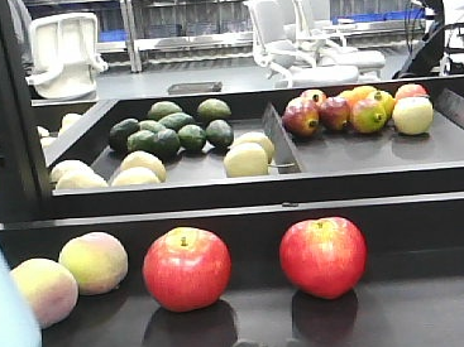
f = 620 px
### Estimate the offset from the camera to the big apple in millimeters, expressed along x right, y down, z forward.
[-89, 33, 672]

